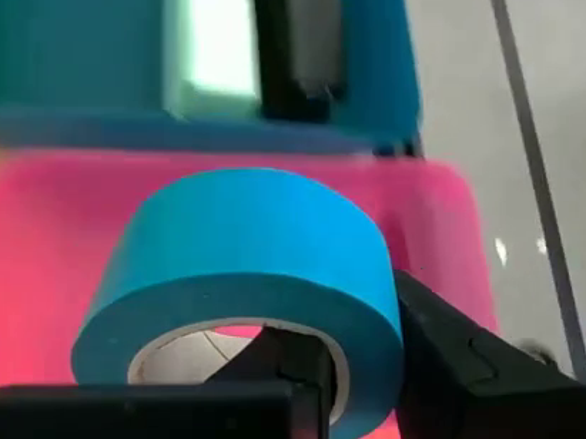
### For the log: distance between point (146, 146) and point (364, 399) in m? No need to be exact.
0.12 m

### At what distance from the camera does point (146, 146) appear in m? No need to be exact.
0.17 m

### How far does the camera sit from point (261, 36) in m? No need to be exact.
0.22 m

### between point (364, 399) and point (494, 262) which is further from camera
point (494, 262)

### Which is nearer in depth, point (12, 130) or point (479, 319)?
point (12, 130)

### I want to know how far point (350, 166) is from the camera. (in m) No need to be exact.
0.18 m

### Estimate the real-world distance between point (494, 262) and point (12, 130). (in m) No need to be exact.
1.35 m

